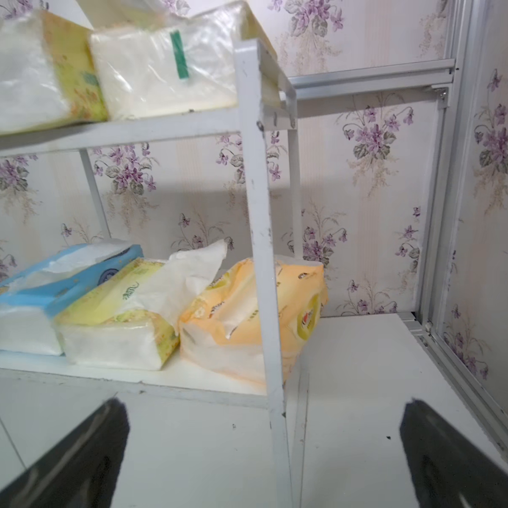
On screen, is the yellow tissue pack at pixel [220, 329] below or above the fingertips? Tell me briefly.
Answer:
In the shot, the yellow tissue pack at pixel [220, 329] is above the fingertips.
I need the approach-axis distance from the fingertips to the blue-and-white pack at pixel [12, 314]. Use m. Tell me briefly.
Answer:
Roughly 0.129 meters ahead of the tips.
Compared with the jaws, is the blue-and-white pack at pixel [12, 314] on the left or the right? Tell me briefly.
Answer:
Left, that's it.
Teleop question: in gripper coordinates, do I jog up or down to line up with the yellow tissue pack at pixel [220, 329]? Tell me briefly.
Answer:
Shift down.
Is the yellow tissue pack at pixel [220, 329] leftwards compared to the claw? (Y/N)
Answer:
Y
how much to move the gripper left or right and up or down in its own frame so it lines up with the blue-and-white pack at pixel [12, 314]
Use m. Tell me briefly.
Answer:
Move 0.211 meters left and 0.064 meters down.
